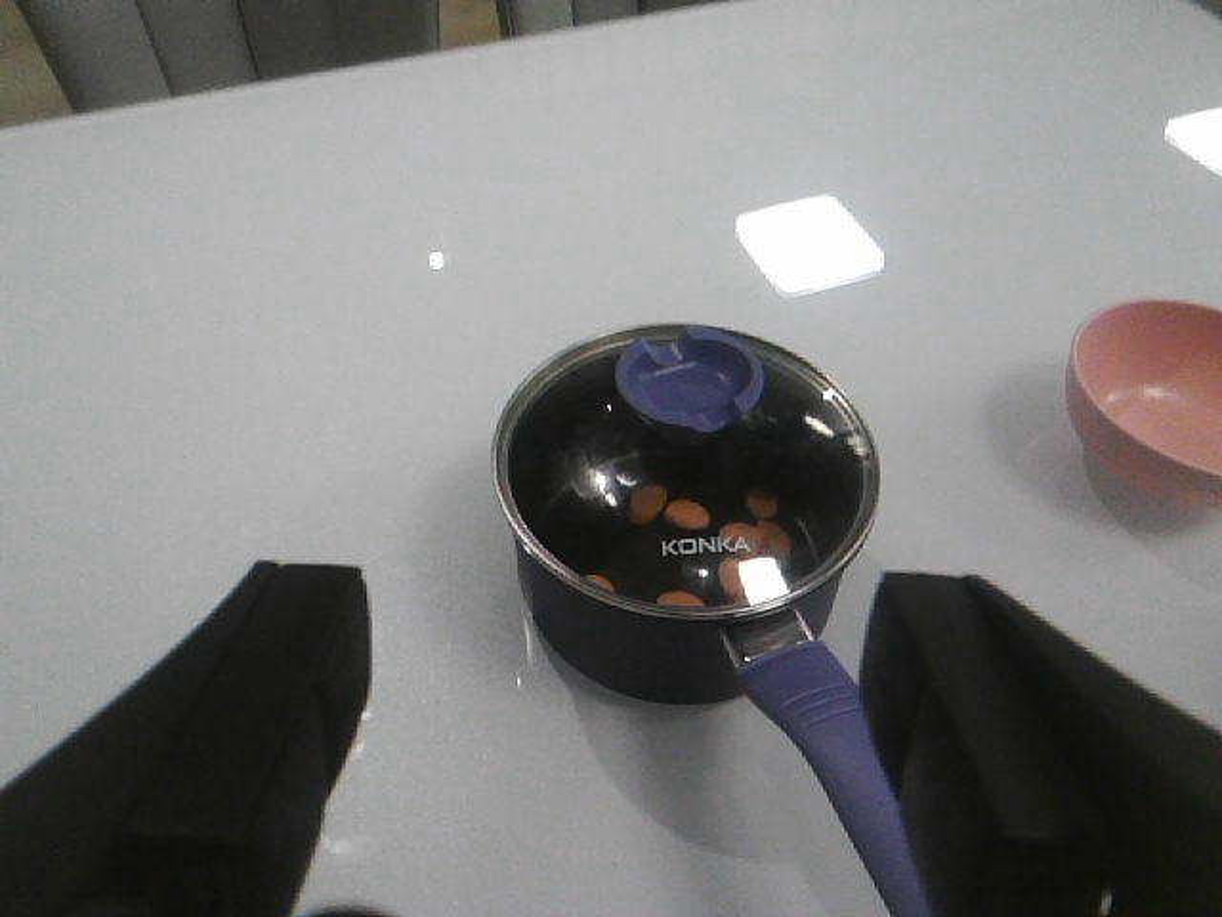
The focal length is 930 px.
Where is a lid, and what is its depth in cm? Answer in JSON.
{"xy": [749, 514], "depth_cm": 49.1}
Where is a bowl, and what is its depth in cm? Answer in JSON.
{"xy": [1142, 377], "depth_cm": 54.6}
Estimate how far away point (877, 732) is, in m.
0.106
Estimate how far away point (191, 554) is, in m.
0.485
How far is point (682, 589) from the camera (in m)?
0.456
